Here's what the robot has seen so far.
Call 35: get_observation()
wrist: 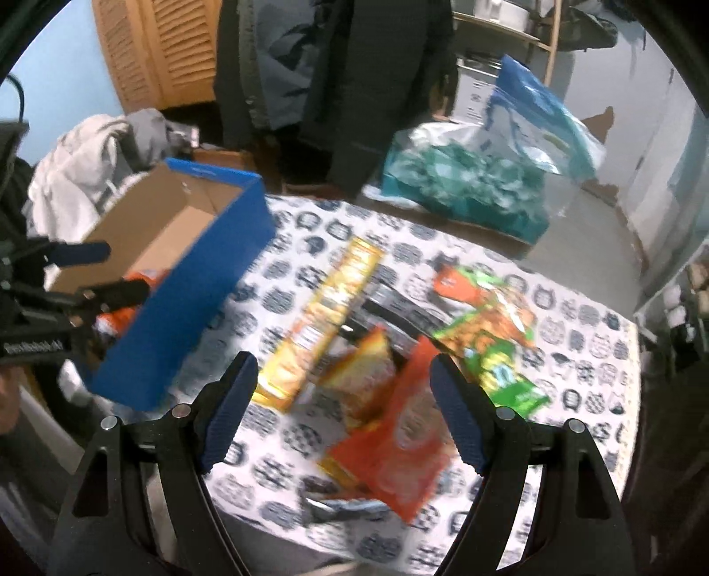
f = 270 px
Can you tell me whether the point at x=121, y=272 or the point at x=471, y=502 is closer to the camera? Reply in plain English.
The nearer one is the point at x=471, y=502.
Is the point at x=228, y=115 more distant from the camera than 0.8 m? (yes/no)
no
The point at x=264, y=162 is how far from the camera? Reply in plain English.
The camera is 0.840 m from the point at x=264, y=162.
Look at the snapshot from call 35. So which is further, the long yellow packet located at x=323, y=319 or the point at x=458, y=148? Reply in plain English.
The farther one is the point at x=458, y=148.
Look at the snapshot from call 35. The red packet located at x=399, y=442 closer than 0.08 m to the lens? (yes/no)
no
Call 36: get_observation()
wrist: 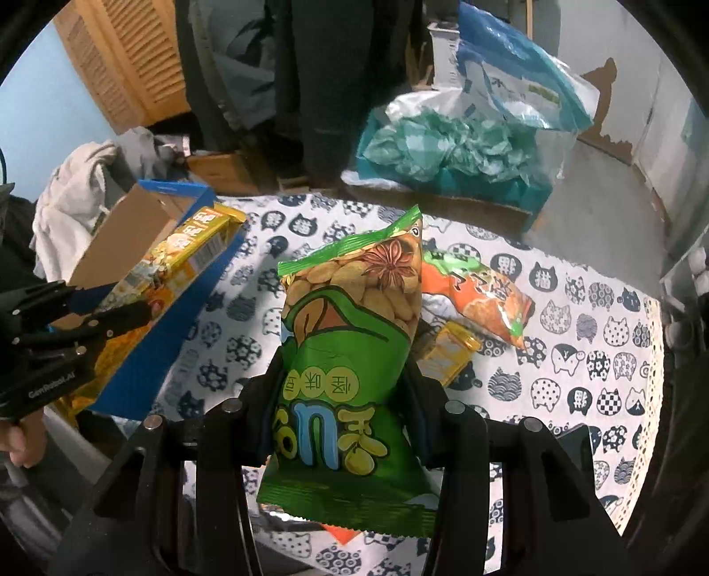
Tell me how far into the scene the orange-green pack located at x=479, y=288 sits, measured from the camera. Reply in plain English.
Somewhere near 0.228 m.
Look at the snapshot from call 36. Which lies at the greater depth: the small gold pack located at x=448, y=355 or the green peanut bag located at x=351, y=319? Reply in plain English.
The small gold pack is further.
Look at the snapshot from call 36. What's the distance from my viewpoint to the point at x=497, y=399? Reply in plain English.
Roughly 0.232 m from the viewpoint.
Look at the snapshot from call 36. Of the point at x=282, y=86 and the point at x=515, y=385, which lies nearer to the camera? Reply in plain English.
The point at x=515, y=385, by the look of it.
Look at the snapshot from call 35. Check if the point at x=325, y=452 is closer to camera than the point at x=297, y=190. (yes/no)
yes
